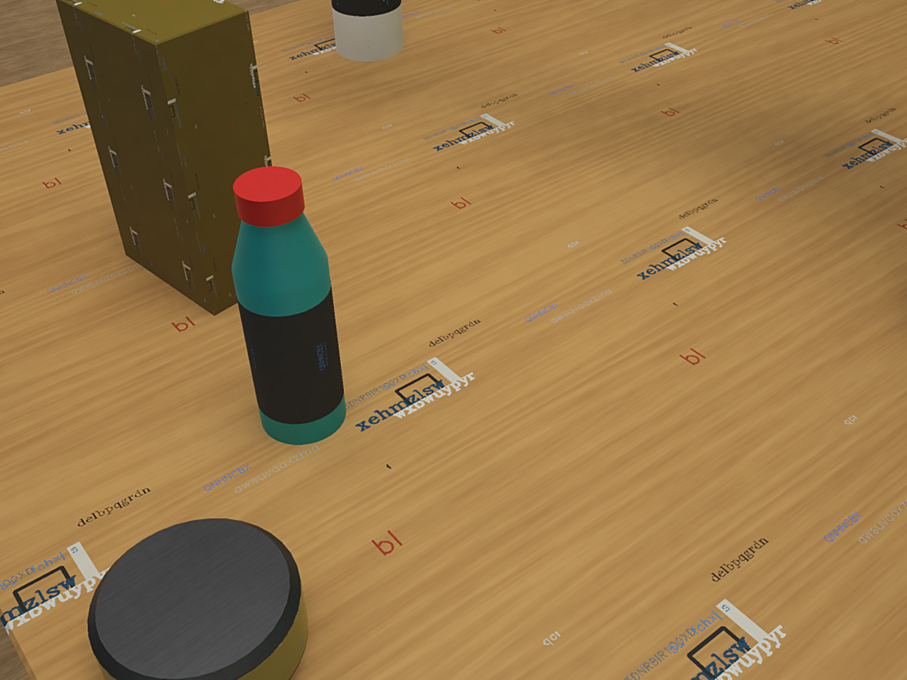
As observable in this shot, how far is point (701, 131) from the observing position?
2.509 ft

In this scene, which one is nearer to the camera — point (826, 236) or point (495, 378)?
point (495, 378)

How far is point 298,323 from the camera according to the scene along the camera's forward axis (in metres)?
0.468

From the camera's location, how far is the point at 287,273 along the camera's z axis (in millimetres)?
452

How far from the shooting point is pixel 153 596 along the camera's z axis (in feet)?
1.327

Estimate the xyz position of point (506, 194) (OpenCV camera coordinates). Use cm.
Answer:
(3.7, -10.1, 70.1)

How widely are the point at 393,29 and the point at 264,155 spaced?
0.338 m

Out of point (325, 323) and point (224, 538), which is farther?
point (325, 323)

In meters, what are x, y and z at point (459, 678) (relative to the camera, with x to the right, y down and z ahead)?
(0.003, 0.139, 0.413)

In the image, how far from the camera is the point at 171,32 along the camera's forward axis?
0.502m

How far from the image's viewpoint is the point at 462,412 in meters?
0.534

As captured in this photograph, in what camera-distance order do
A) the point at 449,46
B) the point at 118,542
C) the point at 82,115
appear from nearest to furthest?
the point at 118,542, the point at 82,115, the point at 449,46

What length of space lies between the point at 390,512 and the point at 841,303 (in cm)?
30.5

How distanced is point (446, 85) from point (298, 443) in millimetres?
419

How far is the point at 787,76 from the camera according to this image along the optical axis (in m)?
0.835

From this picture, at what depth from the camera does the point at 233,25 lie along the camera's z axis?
0.521m

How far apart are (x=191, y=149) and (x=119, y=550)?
0.211 m
